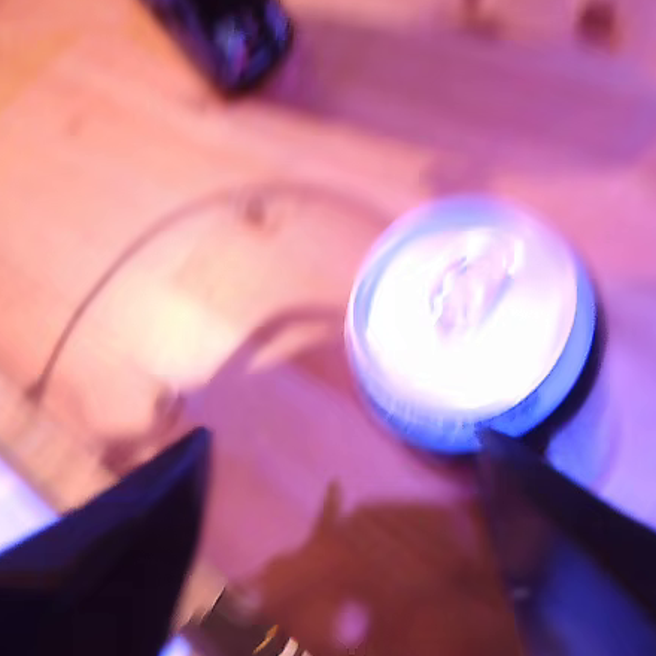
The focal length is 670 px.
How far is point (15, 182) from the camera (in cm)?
43.2
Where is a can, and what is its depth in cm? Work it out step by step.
Position in the image: (470, 325)
Edge pixels: (368, 252), (564, 399)
Span in the image = sqrt((564 - 368)^2 + (399 - 252)^2) = 245 px
Physical span ≈ 6.1 cm
Depth = focal length * physical span / span in the image = 670 * 6.1 / 245 = 16.7 cm
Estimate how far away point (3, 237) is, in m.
0.414
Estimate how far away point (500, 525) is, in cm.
11.7
